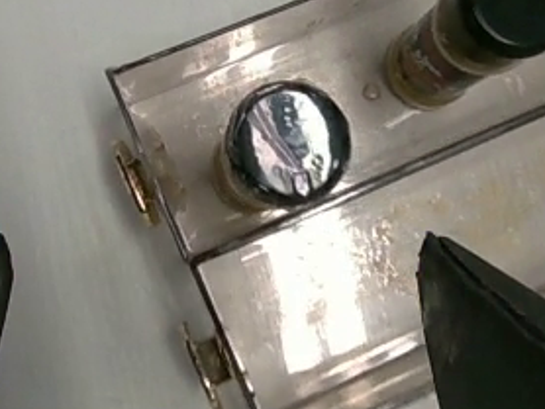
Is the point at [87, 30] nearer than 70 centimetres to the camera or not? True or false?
True
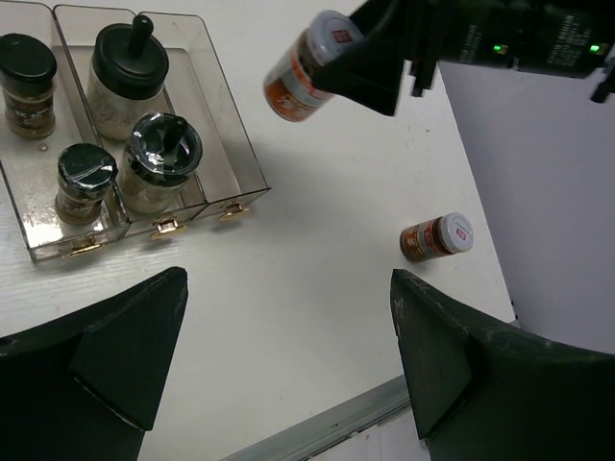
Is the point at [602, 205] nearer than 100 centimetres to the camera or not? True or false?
True
